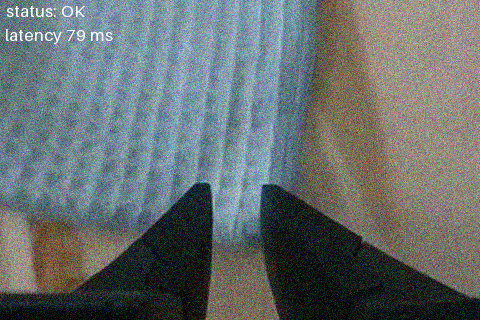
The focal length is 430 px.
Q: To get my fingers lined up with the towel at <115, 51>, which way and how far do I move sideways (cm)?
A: Left: 3.8 cm
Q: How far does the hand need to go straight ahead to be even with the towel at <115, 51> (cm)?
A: 5.5 cm
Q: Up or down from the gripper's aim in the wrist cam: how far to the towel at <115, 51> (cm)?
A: Up: 3.2 cm
